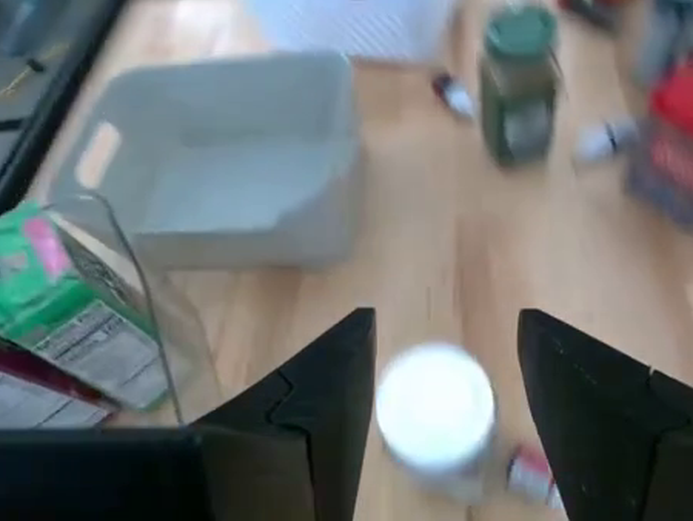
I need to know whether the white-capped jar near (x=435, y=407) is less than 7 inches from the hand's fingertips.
yes
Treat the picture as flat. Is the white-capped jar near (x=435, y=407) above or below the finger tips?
below
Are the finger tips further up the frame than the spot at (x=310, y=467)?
yes
